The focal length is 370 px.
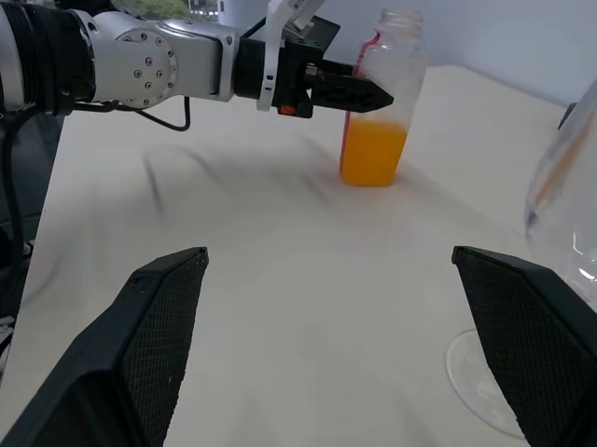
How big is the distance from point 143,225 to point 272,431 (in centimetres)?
19.8

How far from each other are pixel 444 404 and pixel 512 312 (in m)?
0.147

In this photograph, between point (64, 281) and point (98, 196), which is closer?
point (64, 281)

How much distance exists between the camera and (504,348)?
0.262 feet

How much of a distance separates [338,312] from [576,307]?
0.184m

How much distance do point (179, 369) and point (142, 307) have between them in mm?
21

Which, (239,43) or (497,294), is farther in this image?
(239,43)

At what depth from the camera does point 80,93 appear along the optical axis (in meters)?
0.256

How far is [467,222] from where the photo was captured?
1.100 feet

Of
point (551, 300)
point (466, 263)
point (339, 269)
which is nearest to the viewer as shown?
point (551, 300)

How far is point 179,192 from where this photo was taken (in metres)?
0.346

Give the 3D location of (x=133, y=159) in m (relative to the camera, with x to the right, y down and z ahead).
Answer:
(-0.173, -0.069, 0.390)

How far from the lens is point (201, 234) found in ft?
0.982

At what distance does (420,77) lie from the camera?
32.3 cm

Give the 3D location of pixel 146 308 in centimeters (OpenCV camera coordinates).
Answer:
(-2.7, 1.5, 6.6)

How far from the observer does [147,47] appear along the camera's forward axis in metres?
0.269

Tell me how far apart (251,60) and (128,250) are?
0.600 ft

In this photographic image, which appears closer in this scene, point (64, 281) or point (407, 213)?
point (64, 281)

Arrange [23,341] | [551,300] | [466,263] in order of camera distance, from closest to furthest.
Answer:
1. [551,300]
2. [466,263]
3. [23,341]

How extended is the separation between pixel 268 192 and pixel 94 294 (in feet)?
0.571

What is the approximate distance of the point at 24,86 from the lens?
23.5cm

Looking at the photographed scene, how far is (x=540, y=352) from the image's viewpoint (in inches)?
2.68

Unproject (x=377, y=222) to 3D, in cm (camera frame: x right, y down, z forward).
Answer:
(7.2, -0.2, 32.7)
